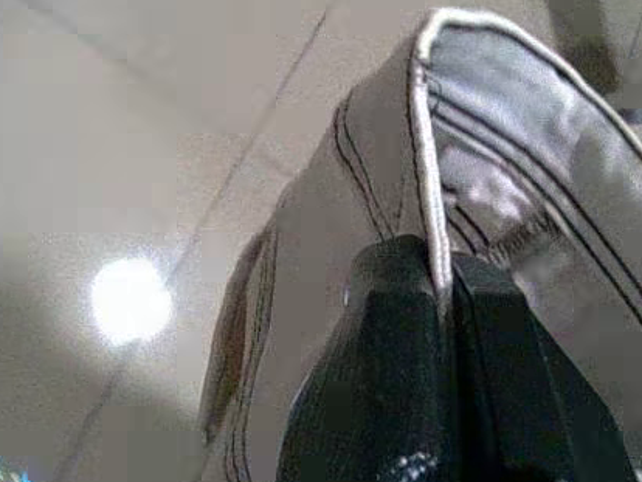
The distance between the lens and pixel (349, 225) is 5 inches.
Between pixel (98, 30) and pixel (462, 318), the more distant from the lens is pixel (98, 30).
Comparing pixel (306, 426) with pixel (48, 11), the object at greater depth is pixel (48, 11).
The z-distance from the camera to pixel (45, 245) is 28 inches.
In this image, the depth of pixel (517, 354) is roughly 3 inches.
